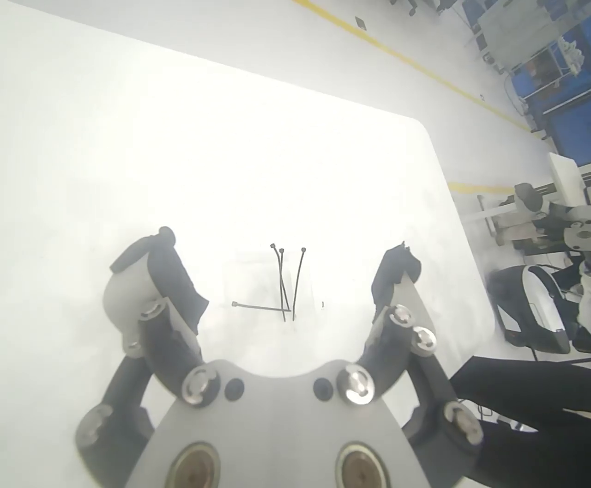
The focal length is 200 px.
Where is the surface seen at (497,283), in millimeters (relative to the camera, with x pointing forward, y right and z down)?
(1844, 1915, 368)

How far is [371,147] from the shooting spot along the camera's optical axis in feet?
1.500

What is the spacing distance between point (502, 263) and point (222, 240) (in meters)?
3.017

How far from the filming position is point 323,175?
0.368 m

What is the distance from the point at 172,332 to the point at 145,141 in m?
0.266

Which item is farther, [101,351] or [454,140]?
[454,140]

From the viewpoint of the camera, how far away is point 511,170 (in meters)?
2.881

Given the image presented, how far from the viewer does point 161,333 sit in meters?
0.070

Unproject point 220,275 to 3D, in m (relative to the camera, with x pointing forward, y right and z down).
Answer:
(0.249, -0.078, 0.040)

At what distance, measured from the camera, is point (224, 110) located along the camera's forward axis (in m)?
0.310

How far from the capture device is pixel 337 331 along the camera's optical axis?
0.304m

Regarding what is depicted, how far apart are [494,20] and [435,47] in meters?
1.687

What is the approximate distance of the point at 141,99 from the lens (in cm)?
25.8

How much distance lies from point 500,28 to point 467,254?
5.249 meters

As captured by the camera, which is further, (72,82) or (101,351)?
(72,82)

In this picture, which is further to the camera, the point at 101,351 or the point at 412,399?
the point at 412,399

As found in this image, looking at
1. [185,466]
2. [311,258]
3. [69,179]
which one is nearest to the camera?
[185,466]

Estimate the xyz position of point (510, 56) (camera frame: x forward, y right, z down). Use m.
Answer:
(3.413, 3.758, -3.082)

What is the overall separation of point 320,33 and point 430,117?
1.415 metres

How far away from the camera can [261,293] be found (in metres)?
0.266

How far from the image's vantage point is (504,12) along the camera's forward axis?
312.9cm

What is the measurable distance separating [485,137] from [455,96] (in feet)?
2.224

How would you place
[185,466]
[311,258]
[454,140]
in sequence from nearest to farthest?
[185,466], [311,258], [454,140]
